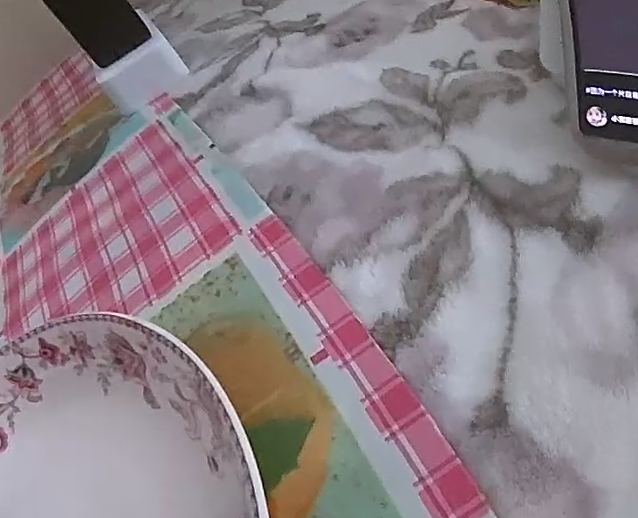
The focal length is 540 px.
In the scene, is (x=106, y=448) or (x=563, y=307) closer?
(x=563, y=307)

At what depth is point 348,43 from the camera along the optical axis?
247 mm

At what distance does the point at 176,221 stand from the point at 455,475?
0.151 meters

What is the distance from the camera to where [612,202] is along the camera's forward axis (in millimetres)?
137

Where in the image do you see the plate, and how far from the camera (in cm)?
[71,482], 14.9 cm

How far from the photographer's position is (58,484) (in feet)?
0.494

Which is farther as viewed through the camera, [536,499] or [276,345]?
[276,345]

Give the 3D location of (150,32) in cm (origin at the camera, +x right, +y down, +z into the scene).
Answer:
(-9.4, -14.4, 29.6)

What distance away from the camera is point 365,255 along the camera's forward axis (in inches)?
6.35

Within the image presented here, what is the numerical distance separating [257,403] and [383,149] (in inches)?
3.89

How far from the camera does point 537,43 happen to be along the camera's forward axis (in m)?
0.196

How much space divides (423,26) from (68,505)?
246 millimetres

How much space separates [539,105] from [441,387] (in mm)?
108

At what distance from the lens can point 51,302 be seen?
22.2 cm

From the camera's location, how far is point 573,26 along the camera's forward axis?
5.55 inches

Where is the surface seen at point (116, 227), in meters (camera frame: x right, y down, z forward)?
(-0.090, -0.017, 0.231)

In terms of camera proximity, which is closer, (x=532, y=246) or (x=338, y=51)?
(x=532, y=246)

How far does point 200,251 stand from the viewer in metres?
0.195
